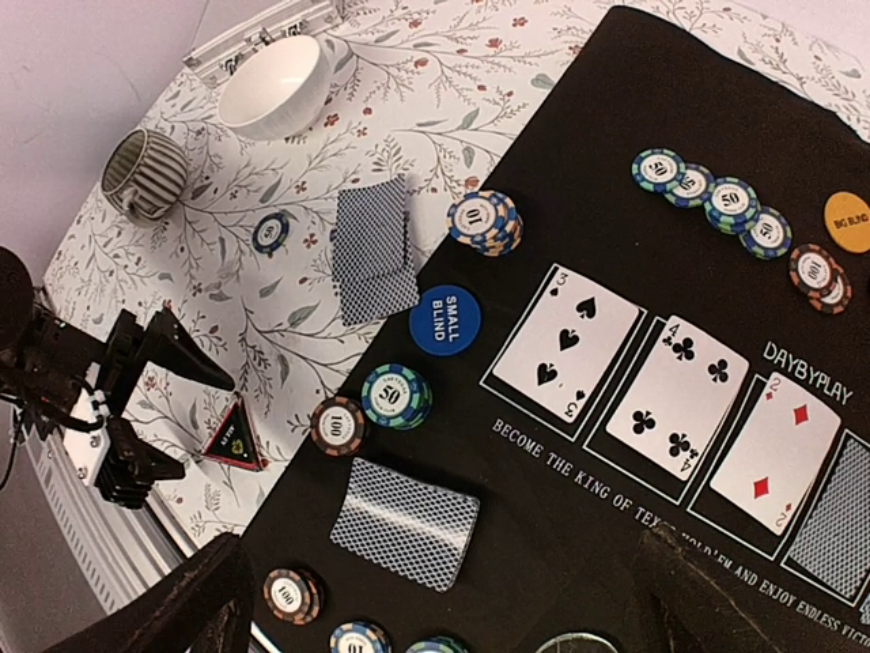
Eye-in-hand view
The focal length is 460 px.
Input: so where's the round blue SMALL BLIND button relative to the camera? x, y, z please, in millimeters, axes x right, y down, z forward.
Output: (5, -4, 310)
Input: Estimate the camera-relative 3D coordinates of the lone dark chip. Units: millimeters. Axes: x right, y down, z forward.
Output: (-146, -81, 390)
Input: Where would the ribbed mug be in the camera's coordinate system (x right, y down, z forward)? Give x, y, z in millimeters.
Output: (-300, -155, 396)
